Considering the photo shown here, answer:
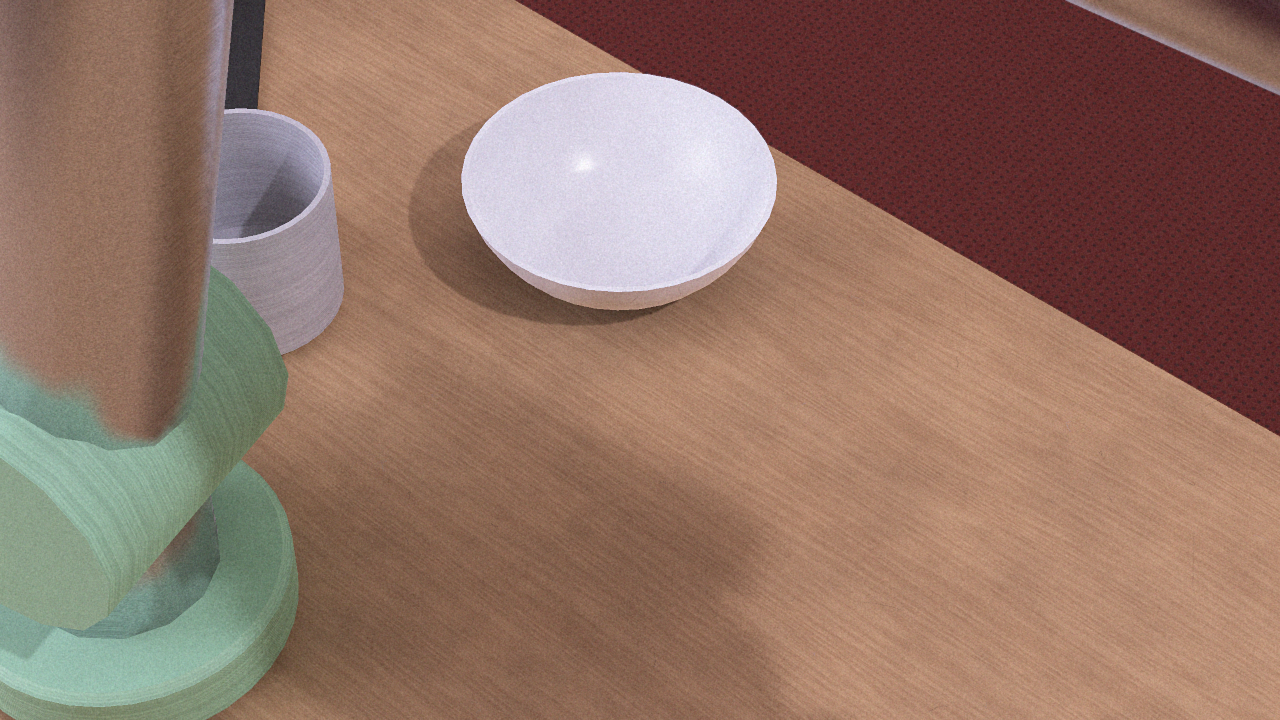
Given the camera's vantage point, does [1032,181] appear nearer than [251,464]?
No

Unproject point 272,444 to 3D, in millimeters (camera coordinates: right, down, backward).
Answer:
(-167, 38, -1094)

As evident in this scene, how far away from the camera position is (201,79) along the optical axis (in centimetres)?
75.1

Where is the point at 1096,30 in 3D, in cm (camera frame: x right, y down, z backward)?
(46.5, -33.6, -244.9)

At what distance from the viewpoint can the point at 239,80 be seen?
4.116 ft

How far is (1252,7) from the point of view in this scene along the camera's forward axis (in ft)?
1.75

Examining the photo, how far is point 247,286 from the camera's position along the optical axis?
42.82 inches

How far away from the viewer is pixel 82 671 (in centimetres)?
96.8

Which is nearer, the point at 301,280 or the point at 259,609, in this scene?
the point at 259,609

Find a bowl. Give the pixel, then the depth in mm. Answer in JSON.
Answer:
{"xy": [619, 188], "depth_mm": 1201}

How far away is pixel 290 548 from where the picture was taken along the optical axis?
1.01 m

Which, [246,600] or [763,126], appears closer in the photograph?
[246,600]

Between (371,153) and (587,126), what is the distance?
0.372 ft

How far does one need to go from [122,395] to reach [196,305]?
1.69 inches

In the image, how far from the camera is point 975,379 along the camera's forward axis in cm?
112.6

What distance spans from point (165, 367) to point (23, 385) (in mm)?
50

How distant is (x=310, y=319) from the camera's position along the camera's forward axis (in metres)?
1.12

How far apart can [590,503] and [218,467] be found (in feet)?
0.65
